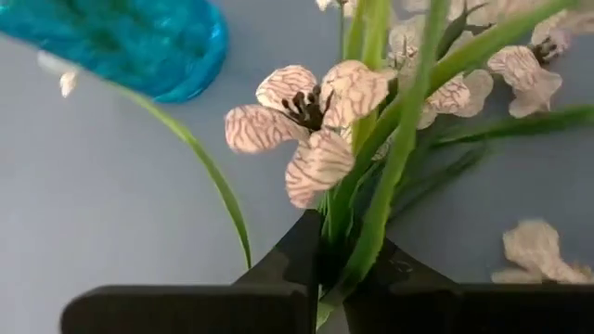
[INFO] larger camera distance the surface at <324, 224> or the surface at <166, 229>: the surface at <166, 229>
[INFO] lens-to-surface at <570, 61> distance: 4.2 inches
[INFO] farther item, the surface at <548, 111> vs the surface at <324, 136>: the surface at <548, 111>
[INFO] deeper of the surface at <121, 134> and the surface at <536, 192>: the surface at <121, 134>
